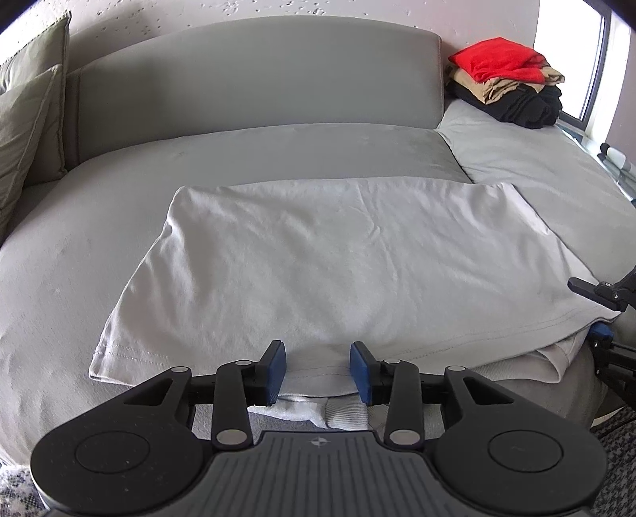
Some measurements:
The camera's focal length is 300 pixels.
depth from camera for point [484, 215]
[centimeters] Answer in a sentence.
Point [484, 215] appears at a camera distance of 29.6cm.

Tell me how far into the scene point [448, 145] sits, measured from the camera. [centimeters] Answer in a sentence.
Looking through the camera, point [448, 145] is about 47.2cm away.

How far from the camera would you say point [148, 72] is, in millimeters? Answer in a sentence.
Point [148, 72] has a depth from the camera of 424mm.

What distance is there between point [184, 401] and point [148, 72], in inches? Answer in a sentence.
The vector from point [184, 401] to point [148, 72] has a length of 26.2in.

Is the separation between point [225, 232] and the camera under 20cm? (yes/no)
no

